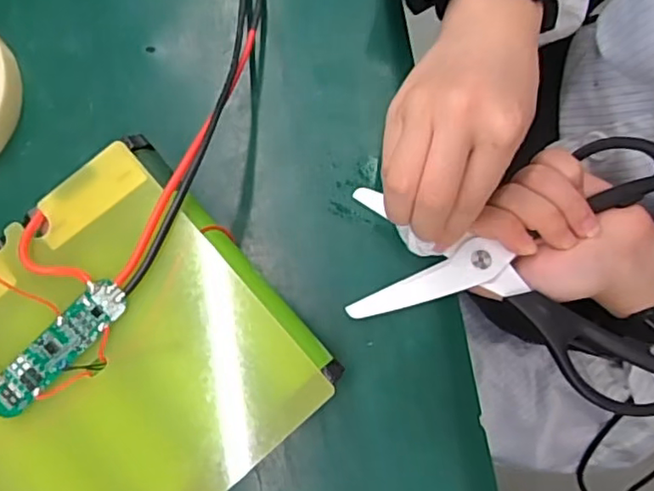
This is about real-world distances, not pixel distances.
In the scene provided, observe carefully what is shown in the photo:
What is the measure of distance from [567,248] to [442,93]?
11.3 centimetres

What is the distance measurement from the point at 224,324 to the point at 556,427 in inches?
13.21

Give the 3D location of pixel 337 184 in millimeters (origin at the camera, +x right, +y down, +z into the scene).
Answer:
(6, -34, 336)

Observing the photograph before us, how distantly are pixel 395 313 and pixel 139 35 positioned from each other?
219 mm

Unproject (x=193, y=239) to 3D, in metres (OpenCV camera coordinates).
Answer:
(-0.057, -0.003, 0.257)

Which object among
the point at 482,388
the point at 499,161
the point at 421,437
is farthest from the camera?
the point at 482,388

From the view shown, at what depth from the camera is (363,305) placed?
12.54 inches

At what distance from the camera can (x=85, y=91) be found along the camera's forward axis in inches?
13.86

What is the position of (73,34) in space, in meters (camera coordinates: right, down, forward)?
(-0.149, -0.124, 0.356)

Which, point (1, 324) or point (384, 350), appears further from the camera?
point (384, 350)

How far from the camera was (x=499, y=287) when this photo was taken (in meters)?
0.325

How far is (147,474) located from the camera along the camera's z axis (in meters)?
0.239

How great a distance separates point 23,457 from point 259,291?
11.5 cm

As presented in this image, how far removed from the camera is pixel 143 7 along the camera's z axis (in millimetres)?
359

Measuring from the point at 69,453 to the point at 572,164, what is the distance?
27.7 centimetres

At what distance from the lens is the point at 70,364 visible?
0.244 m

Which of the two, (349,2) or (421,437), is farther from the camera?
(349,2)

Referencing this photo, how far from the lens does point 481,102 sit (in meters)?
0.265

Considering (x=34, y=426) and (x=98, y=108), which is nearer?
(x=34, y=426)

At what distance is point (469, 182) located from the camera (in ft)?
0.929

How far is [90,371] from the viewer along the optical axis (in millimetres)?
245

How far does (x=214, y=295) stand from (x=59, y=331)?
2.52 inches

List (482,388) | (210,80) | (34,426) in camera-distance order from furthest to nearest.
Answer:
1. (482,388)
2. (210,80)
3. (34,426)
